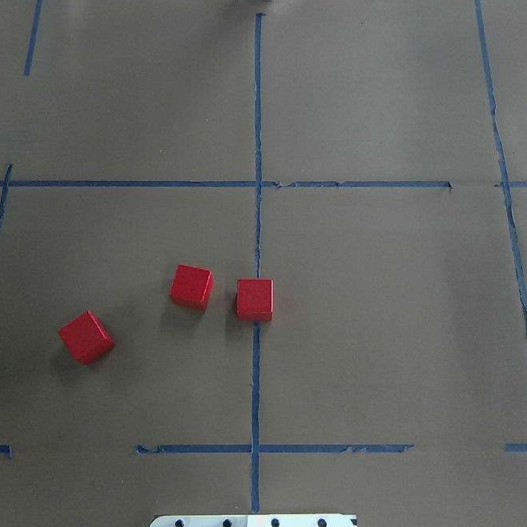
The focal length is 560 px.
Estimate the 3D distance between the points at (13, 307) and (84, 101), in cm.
36.4
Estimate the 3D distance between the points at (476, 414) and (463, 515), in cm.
13.1
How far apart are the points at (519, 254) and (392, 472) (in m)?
0.380
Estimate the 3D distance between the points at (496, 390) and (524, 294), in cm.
15.3
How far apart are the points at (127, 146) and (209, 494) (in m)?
0.549
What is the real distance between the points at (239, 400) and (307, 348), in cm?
12.0
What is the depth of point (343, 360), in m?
0.799
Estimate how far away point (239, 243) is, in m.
0.860
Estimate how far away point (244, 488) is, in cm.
73.7
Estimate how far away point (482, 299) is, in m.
0.833
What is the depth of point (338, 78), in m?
0.974
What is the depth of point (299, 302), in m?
0.828
